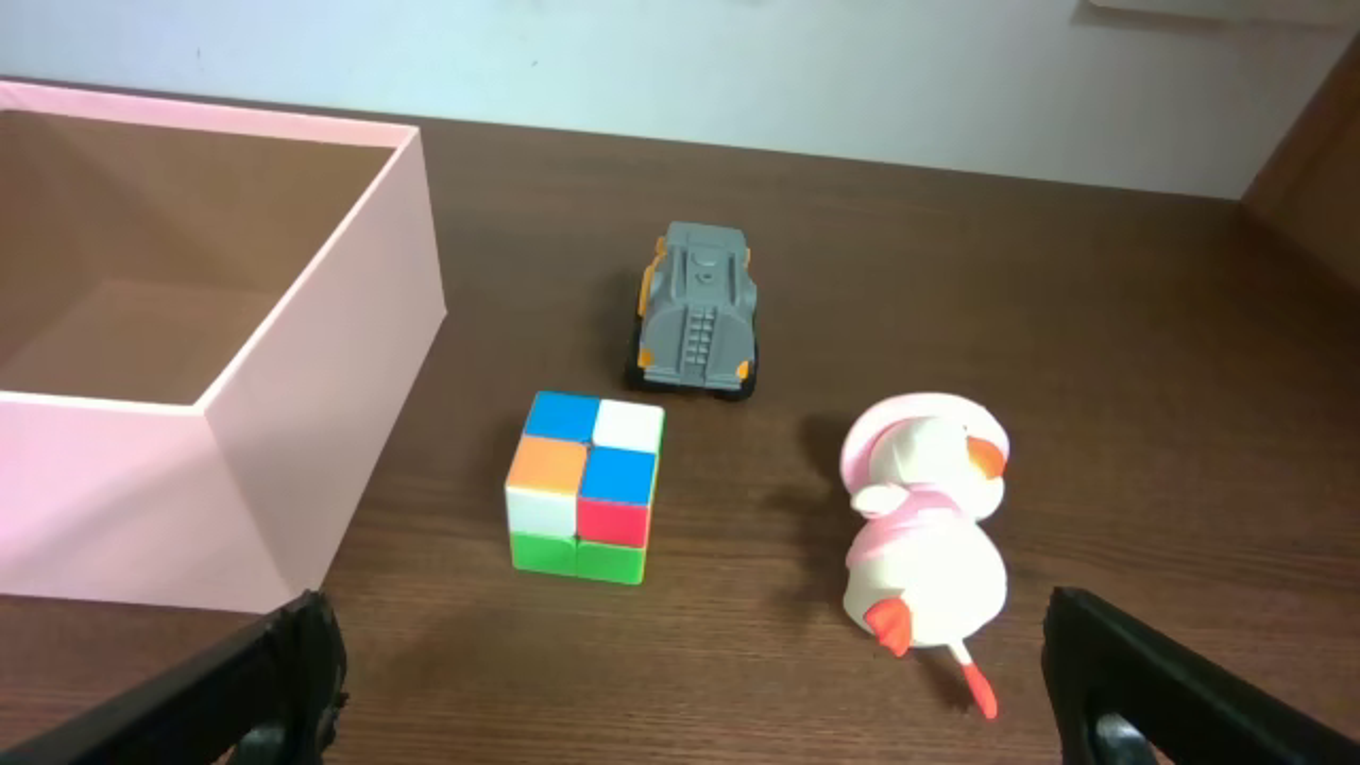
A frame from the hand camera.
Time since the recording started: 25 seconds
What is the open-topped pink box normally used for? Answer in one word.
Storage
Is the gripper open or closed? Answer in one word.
Open
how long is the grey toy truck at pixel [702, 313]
3.3 inches
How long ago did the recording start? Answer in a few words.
25 seconds ago
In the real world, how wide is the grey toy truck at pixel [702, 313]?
2.1 inches
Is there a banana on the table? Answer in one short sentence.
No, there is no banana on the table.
